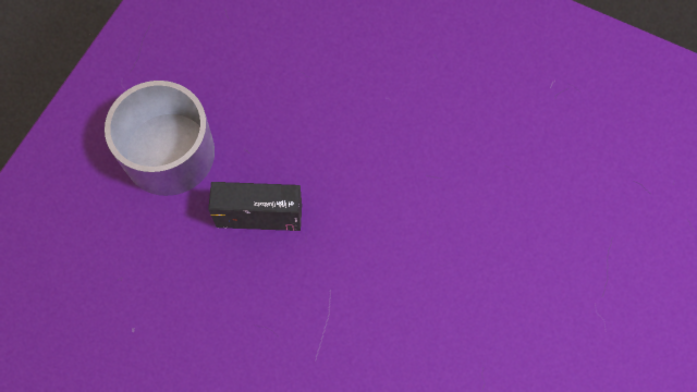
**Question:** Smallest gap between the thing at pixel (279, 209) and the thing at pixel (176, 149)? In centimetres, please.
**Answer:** 1.9 cm.

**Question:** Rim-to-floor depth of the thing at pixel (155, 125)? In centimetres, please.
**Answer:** 4.2 cm.

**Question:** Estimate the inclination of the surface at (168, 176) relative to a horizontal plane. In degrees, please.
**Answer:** 90 degrees.

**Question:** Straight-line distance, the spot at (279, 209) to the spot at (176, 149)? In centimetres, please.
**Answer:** 9.9 cm.

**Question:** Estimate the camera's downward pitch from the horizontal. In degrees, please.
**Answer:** 70 degrees.

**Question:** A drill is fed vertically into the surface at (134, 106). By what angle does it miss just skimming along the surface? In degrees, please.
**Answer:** 0 degrees.

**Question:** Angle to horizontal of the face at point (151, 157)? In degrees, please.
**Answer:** 0 degrees.

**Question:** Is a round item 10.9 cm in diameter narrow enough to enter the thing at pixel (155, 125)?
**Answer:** Nope.

